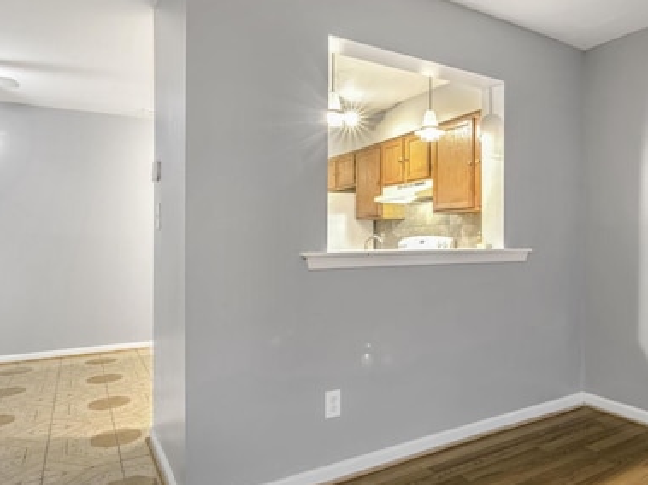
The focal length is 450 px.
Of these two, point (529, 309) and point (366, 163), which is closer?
point (529, 309)

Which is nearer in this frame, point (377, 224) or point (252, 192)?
point (252, 192)

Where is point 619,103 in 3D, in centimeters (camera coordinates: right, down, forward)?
(216, -102, 307)

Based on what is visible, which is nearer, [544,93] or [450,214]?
[544,93]

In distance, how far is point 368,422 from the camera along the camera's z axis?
2439 mm

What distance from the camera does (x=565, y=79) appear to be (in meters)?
3.22

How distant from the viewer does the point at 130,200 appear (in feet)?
17.6

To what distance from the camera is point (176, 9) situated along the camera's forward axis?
2.18 metres

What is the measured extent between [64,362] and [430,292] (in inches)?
162

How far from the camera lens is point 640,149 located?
2952 mm

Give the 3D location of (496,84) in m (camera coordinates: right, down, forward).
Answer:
(1.19, -1.09, 2.94)

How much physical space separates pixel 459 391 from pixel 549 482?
25.6 inches

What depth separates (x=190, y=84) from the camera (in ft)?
6.48

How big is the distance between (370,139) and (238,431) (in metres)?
4.09

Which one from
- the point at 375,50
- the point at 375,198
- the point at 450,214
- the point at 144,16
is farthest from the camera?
the point at 375,198

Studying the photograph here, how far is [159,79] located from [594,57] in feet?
10.2

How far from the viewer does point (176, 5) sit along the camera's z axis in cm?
218

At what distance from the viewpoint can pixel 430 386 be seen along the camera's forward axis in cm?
262

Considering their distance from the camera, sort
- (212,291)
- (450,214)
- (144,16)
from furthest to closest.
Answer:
(450,214), (144,16), (212,291)

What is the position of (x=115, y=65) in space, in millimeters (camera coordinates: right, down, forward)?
(-1709, -1474, 3776)

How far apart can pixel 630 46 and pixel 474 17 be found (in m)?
1.24

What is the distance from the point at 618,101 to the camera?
3.08 meters

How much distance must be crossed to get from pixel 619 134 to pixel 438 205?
140 cm
